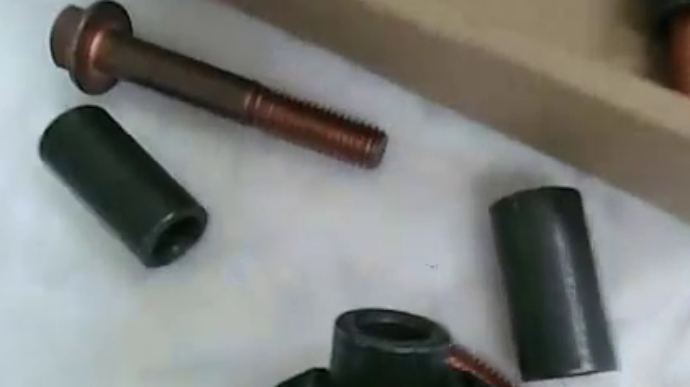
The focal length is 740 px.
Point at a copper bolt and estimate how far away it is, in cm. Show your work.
Location: (94, 45)
Opposite edges: (54, 25), (313, 150)
Apparent span = √((313 − 54)² + (150 − 25)²) = 288 px
Actual span ≈ 5.8 cm
Distance = focal length × actual span ÷ apparent span = 740 × 5.8 ÷ 288 = 14.9 cm
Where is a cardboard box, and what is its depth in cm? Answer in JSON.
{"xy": [538, 46], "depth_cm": 11.2}
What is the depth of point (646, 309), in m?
0.145
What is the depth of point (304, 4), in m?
0.138
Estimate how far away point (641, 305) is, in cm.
14.5
